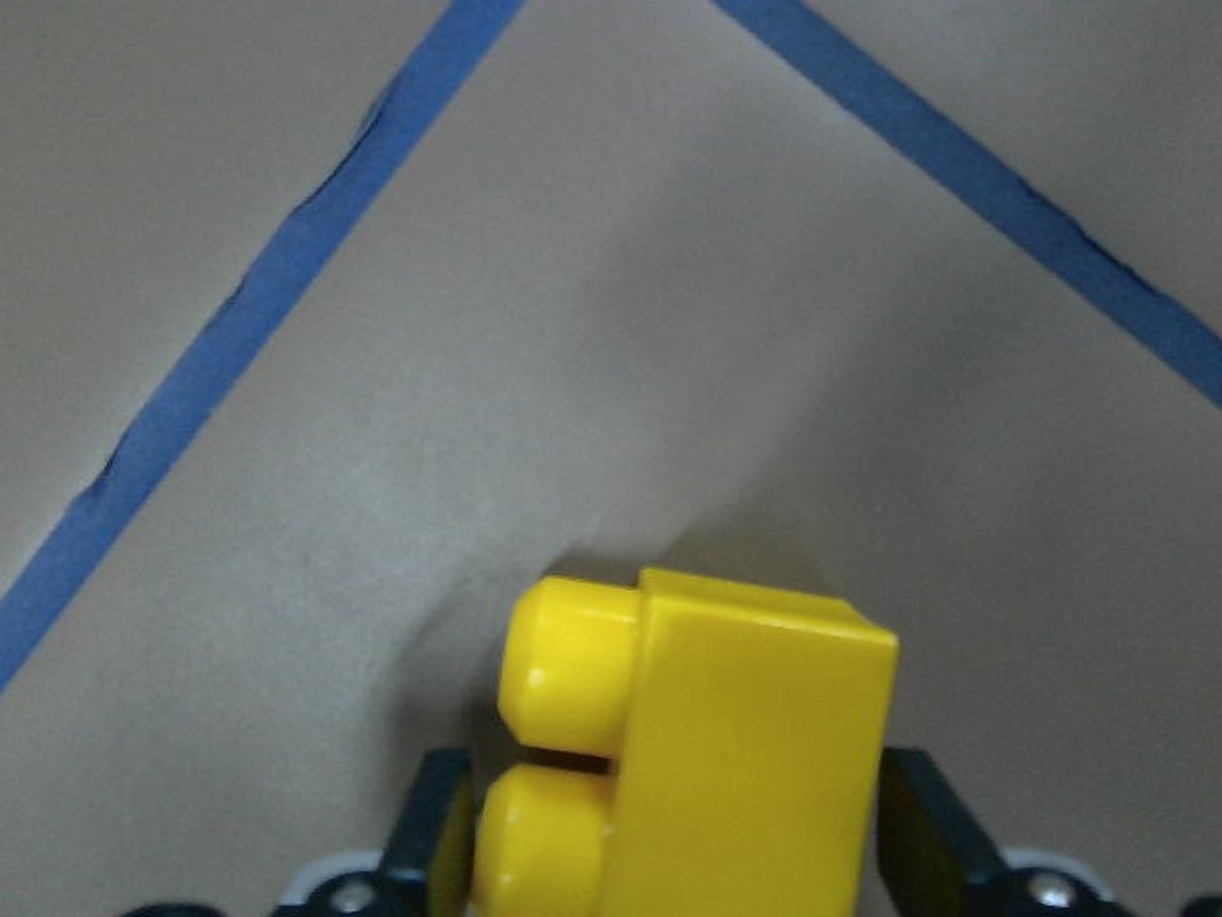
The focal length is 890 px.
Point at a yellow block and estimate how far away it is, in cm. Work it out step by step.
Location: (732, 698)
Edges: (514, 735), (871, 786)
Size in pixels = √((871 - 514)² + (786 - 735)²) = 361 px
Real size ≈ 5.5 cm
Distance from the camera = focal length × real size / size in pixels = 890 × 5.5 / 361 = 13.6 cm
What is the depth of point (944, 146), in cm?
15.7
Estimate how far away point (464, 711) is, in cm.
15.9
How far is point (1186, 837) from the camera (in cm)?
16.2
